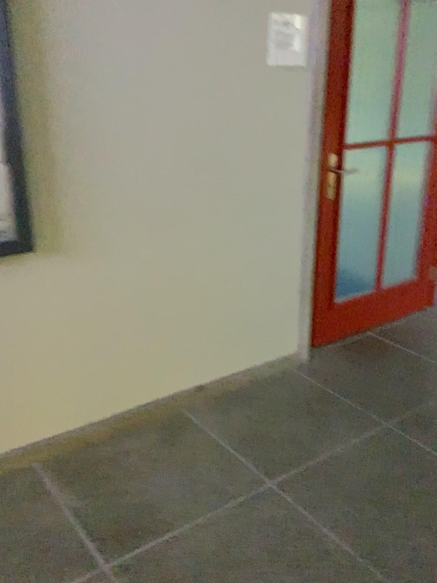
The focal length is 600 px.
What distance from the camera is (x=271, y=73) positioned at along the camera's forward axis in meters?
2.59

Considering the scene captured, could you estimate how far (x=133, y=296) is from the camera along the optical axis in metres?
2.51

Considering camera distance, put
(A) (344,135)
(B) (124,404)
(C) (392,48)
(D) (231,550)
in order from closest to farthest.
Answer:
(D) (231,550) < (B) (124,404) < (C) (392,48) < (A) (344,135)

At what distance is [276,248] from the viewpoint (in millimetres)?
2936

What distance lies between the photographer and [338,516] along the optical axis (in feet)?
6.93

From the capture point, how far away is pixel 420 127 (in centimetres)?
374

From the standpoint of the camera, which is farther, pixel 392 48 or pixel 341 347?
pixel 392 48

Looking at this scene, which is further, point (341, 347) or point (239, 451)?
point (341, 347)

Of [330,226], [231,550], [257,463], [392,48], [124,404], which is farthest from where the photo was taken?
[392,48]

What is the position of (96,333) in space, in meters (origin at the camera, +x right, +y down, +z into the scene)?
(-0.50, 0.17, 2.45)

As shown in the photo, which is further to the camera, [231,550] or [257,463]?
[257,463]

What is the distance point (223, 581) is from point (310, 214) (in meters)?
1.84

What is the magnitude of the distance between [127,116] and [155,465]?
4.44ft

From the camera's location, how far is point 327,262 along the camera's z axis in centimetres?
325

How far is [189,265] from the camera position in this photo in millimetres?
2642

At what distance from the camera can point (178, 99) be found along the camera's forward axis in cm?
235

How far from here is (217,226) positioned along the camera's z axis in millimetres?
2669

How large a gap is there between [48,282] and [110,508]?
847mm

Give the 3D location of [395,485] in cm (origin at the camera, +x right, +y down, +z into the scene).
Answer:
(67, 73, 226)

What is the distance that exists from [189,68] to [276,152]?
24.3 inches

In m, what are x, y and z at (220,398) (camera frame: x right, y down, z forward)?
(0.01, 0.50, 2.84)

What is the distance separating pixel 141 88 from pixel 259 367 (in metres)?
1.52

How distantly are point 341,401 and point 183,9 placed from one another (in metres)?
1.84
